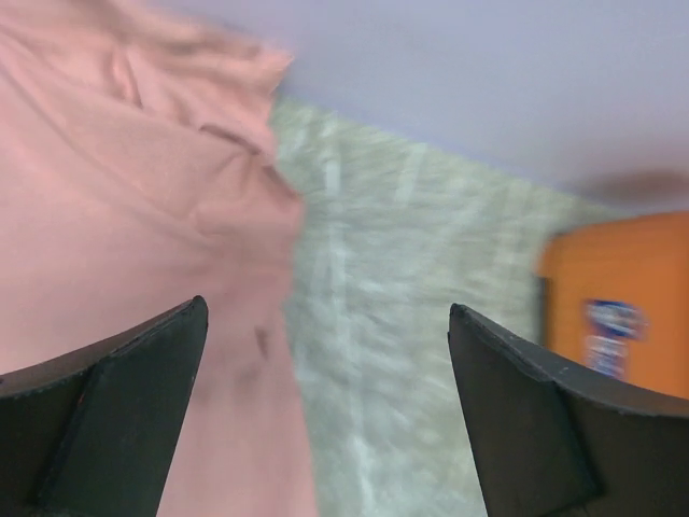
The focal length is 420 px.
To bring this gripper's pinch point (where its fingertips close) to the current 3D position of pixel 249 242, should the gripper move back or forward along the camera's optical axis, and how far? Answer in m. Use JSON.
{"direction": "forward", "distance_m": 0.131}

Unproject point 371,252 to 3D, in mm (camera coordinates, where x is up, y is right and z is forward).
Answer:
(7, 23, 336)

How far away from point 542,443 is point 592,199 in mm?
530

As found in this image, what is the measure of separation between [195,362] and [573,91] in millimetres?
275

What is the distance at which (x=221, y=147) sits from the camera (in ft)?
0.877

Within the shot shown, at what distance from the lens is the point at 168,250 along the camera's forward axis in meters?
0.252

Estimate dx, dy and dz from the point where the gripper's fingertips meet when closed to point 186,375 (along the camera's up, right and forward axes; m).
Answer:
(-0.018, -0.043, -0.018)

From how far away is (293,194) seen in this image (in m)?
0.291

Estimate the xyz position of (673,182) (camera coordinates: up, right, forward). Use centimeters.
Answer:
(8.3, 34.8, 43.9)

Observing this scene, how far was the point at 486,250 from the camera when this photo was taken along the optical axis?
0.414m

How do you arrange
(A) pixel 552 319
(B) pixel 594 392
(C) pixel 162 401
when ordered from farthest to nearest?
(A) pixel 552 319
(C) pixel 162 401
(B) pixel 594 392

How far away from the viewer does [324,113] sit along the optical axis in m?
0.315

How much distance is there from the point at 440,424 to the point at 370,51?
30.8cm

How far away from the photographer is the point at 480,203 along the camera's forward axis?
16.16 inches

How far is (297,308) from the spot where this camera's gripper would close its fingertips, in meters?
0.153

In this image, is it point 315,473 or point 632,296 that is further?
point 632,296

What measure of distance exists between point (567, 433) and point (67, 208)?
0.813 ft

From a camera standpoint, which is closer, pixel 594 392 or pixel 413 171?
pixel 594 392

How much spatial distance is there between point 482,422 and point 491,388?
0.013 metres

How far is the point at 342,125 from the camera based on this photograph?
1.058ft

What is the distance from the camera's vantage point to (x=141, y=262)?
0.244 metres

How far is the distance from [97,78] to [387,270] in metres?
0.234

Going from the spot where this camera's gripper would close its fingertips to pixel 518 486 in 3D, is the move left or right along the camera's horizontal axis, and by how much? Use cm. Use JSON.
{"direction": "right", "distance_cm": 4.4}

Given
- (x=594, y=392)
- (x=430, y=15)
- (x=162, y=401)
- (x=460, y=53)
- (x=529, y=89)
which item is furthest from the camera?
(x=529, y=89)

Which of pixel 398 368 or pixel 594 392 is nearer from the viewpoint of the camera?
pixel 594 392

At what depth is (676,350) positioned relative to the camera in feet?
1.099

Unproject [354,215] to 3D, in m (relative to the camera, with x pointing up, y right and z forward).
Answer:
(0.035, 0.009, 0.327)
